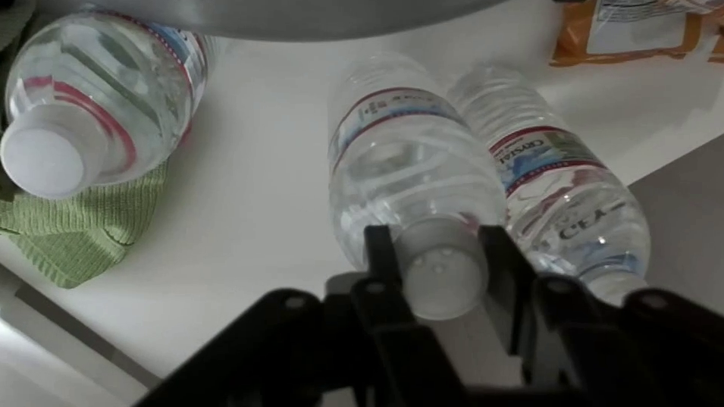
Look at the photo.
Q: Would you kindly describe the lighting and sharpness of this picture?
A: The lighting is rather dim and uneven, and the image looks somewhat soft.
Q: Which is further off, point (400, 209) or the green cloth at (76, 226)? Reply in plain English.
A: It would be the green cloth at (76, 226).
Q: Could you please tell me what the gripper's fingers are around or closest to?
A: The white cap of the middle bottle
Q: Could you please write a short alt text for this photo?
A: A dark robotic gripper reaches toward clear plastic bottles on a white surface, with a green cloth and an orange packet nearby.
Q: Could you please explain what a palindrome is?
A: A palindrome is a word or phrase that reads the same forwards and backwards, such as "level".
